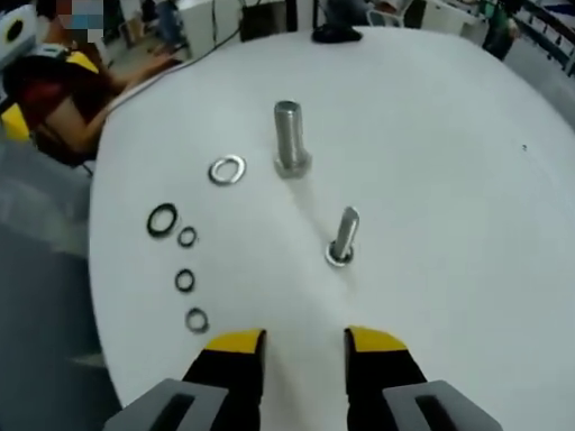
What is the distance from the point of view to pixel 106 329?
14.6 cm

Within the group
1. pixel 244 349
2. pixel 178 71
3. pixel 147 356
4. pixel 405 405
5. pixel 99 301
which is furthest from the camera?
pixel 178 71

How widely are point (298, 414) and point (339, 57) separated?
18.25 inches

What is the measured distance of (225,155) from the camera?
228mm

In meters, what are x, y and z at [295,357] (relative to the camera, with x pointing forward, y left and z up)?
(0.135, -0.005, -0.092)

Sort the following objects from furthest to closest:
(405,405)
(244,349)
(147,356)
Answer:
(147,356) → (244,349) → (405,405)

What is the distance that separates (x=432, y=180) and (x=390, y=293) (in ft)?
0.40

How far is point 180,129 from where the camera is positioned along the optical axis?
0.26 meters

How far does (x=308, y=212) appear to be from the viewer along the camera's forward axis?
188 millimetres

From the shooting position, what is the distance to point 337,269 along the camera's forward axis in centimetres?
16.3

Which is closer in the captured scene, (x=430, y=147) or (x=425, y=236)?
(x=425, y=236)

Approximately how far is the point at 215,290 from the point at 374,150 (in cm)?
18.9

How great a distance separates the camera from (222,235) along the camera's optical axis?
0.18 metres

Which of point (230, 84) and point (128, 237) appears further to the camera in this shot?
point (230, 84)

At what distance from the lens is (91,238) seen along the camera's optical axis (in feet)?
0.64

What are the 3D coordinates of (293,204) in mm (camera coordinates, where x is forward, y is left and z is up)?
(192, -5, 9)

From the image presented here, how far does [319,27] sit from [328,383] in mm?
547

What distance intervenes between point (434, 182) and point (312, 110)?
15.3 cm

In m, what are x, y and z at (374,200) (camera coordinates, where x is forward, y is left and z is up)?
(0.189, -0.072, 0.013)

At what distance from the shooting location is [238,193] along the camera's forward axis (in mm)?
202

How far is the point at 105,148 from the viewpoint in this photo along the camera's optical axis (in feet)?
0.89

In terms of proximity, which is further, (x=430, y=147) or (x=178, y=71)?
(x=178, y=71)

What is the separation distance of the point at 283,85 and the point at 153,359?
0.34 meters
